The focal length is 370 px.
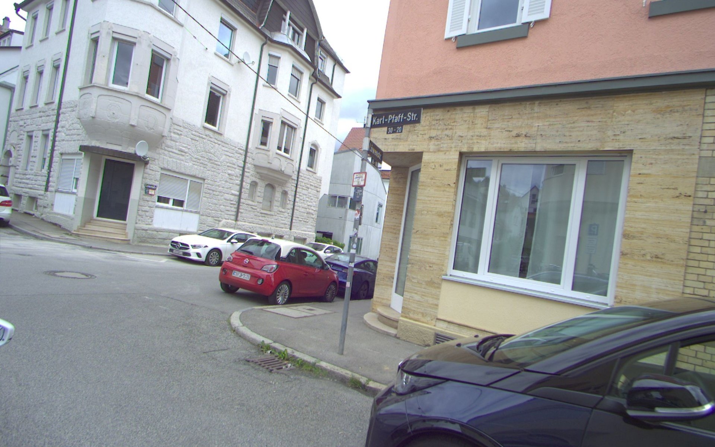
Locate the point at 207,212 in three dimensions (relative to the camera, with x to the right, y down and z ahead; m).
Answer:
(-7.27, -0.98, 17.61)

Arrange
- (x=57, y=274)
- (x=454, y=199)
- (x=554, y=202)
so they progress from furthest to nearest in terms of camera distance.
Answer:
(x=57, y=274) → (x=454, y=199) → (x=554, y=202)

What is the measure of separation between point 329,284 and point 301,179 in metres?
14.7

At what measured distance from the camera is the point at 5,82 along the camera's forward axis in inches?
988

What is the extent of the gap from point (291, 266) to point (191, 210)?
10.5 meters

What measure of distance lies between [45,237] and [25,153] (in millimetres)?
10334

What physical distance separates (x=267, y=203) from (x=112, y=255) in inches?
419

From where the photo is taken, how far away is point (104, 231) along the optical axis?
1406 centimetres

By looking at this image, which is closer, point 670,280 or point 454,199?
point 670,280

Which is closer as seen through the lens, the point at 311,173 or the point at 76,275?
the point at 76,275

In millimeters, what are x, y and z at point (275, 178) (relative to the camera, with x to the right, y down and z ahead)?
(-4800, -3037, 21100)

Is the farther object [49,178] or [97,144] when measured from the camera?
[49,178]

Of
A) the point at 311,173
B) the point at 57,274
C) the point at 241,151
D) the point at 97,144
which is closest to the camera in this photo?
the point at 57,274

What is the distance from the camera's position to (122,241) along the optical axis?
14.0 meters

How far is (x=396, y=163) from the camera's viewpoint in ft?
24.8

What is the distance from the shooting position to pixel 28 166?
17.9 m

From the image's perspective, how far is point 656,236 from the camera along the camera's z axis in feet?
14.8

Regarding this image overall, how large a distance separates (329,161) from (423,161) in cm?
2147

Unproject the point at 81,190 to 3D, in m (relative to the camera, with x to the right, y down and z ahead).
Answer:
(-10.51, -1.57, 13.89)

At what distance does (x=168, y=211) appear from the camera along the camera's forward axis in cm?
1591

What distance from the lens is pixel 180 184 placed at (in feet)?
53.5

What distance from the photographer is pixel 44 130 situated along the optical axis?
17170mm

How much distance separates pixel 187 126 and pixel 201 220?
162 inches
